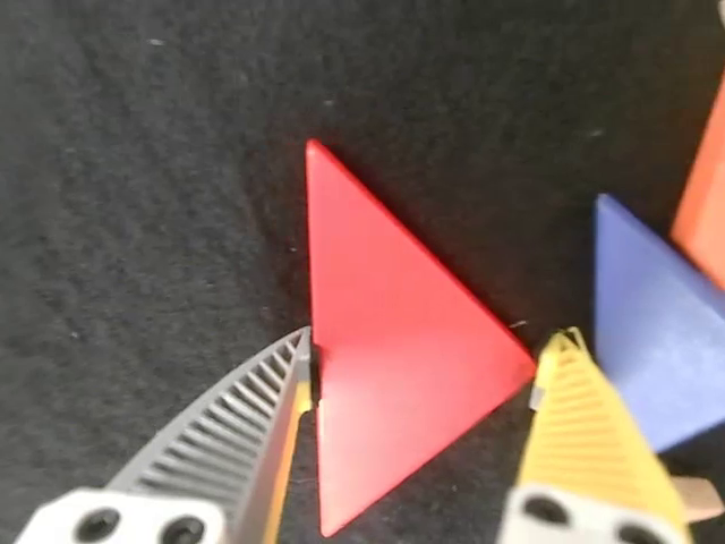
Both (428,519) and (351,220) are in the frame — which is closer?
(351,220)

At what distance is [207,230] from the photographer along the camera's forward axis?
104 millimetres

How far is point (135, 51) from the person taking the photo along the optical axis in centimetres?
9.2

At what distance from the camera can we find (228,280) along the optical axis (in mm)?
108

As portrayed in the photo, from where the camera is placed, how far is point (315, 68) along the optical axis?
9.3cm

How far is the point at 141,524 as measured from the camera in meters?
0.069

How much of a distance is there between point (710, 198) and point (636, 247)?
1.5 centimetres

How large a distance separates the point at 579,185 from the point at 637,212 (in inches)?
0.51

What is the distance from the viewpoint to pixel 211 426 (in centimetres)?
9.1

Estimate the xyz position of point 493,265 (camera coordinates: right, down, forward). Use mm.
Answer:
(30, 0, 107)

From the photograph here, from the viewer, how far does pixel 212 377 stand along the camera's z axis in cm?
11.8

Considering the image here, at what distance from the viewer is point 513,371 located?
0.374ft

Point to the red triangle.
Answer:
[386,364]

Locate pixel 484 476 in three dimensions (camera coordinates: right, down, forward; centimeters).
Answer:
(3.2, 5.1, 12.4)

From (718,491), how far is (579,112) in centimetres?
9.8

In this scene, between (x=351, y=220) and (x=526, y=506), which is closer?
(x=526, y=506)

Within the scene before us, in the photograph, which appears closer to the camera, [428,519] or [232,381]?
[232,381]

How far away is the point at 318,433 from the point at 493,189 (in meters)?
0.070
